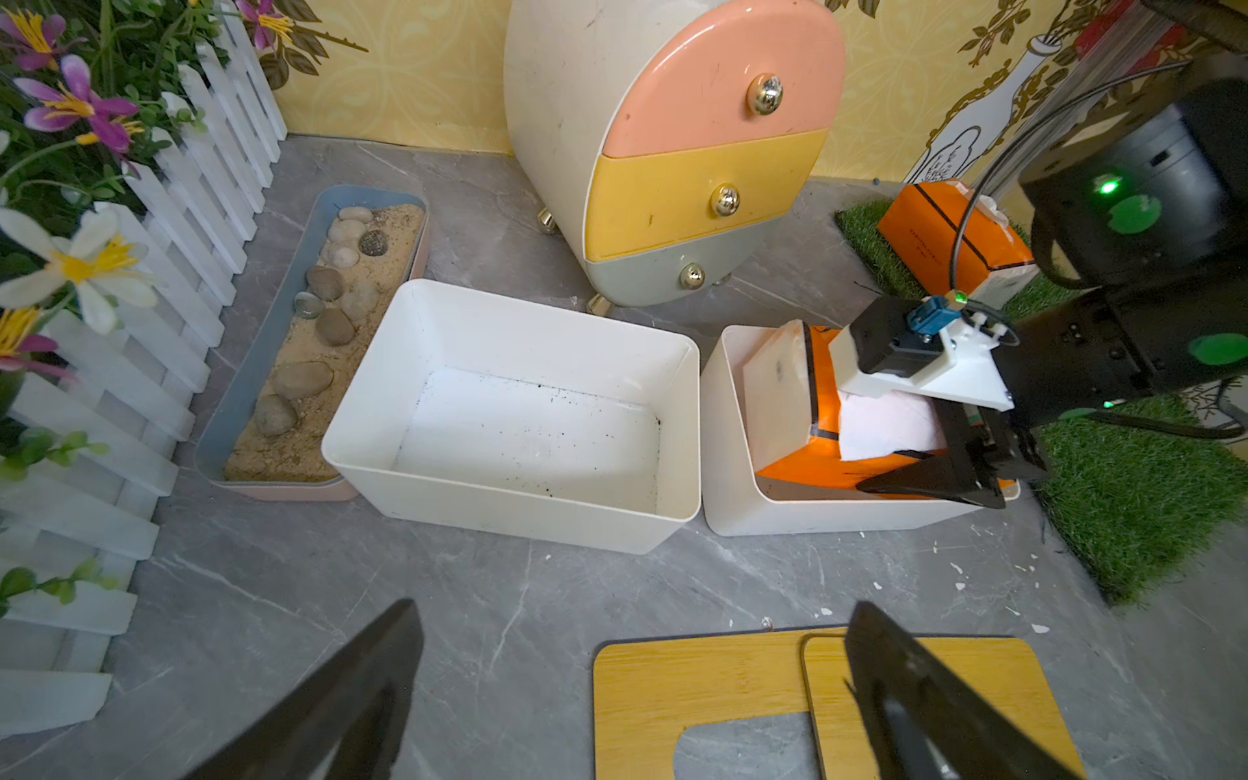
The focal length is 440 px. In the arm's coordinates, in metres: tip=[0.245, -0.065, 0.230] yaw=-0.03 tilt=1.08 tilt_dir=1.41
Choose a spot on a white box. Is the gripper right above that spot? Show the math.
White box: pixel (517, 415)
Where the gripper would land: (547, 670)
Error right in the image ≈ -0.041 m
Error up in the image ≈ 0.170 m
Image right, in the arm's axes = (cos(yaw), sin(yaw)) = (cos(-0.03), sin(-0.03)) = (1.000, -0.030)
Image up, in the arm's axes = (-sin(yaw), cos(yaw)) = (0.030, 1.000)
Move = error right × image right + error up × image up = -0.041 × (1.000, -0.030) + 0.170 × (0.030, 1.000) = (-0.036, 0.171) m
Goal = tip + move = (0.245, -0.065) + (-0.036, 0.171) = (0.209, 0.106) m
Length of the move = √((-0.036)² + 0.171²) = 0.175 m
Lined up (within 0.02 m)? 0.175 ≥ 0.02, so no
